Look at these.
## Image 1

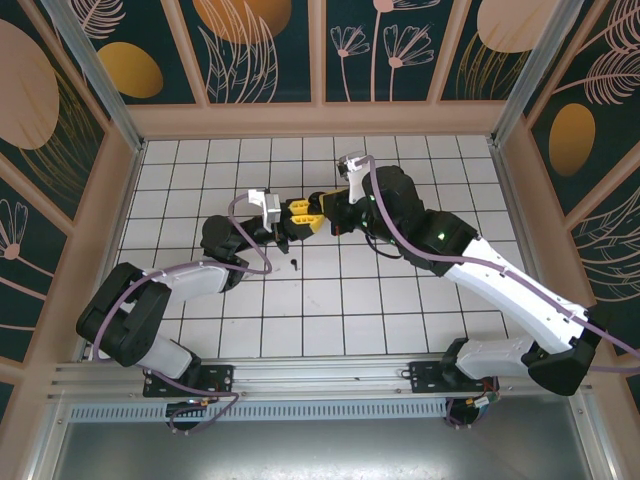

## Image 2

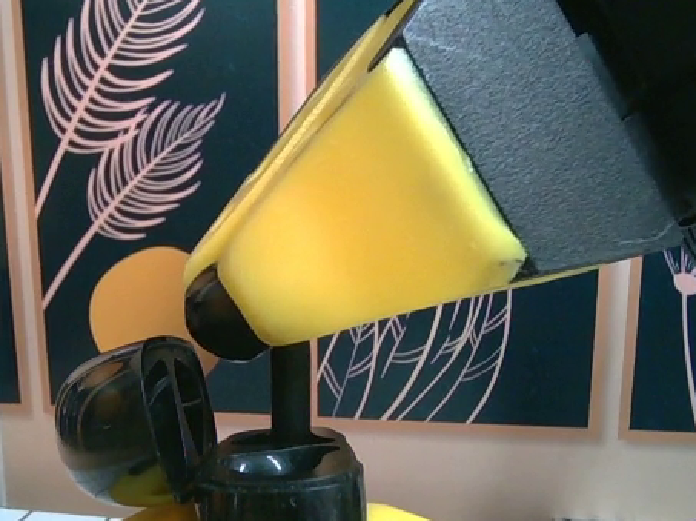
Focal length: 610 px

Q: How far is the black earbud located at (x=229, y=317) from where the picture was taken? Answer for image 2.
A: 8.6 cm, roughly.
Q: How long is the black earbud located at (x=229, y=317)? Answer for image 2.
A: It comes to about 1.4 cm.
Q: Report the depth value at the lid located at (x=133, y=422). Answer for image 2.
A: Roughly 7.3 cm from the viewpoint.
